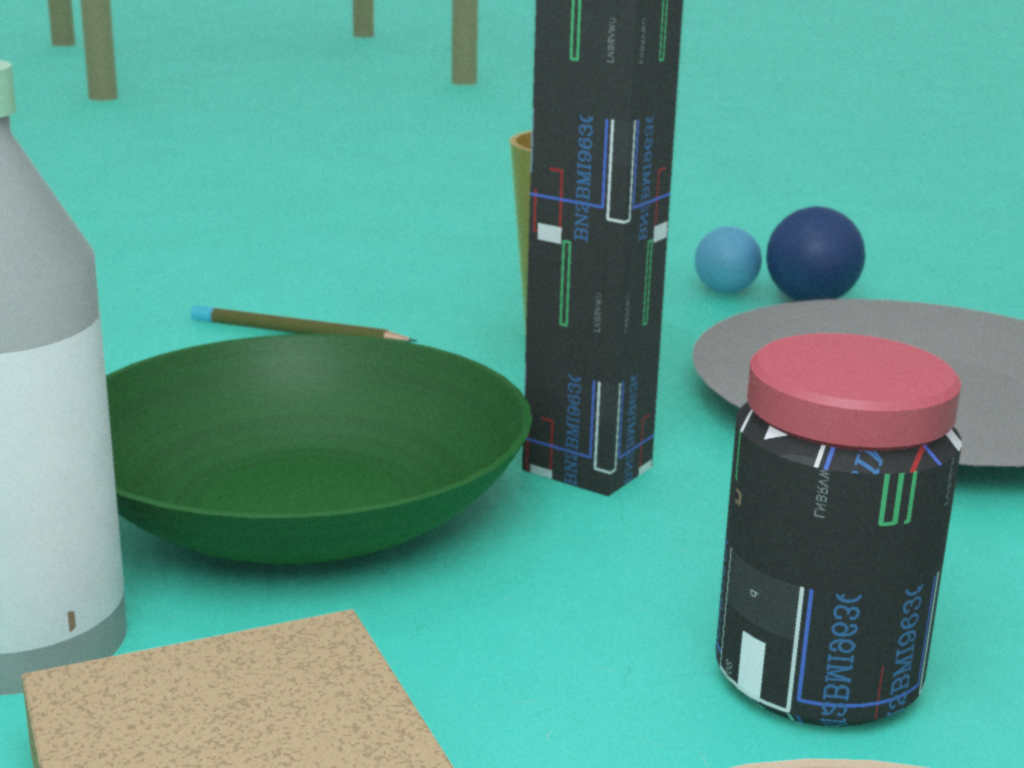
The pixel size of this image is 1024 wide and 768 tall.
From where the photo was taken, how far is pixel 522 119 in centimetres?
133.1

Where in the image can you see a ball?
[815, 254]

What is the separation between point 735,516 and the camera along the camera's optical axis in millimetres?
425

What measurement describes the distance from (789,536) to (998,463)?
0.666 feet

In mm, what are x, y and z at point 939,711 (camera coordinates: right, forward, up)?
(134, 437, -102)

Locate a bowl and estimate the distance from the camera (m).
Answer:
(307, 443), 0.601 m

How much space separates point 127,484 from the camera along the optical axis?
53.8cm

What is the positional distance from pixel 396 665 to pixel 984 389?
367 mm

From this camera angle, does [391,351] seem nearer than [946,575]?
No

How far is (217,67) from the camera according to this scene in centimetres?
157.4

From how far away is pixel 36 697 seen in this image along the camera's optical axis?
38.4 centimetres

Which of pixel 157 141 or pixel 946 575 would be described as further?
pixel 157 141

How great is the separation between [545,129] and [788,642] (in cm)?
22.4

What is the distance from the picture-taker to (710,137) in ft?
4.174

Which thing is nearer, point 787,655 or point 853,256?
point 787,655

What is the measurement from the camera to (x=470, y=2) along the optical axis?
1474mm

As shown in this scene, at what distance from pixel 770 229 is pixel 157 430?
53.1 centimetres

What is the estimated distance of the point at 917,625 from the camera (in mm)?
417

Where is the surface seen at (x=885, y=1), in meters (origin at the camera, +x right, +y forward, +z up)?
(0.645, 2.414, 0.661)
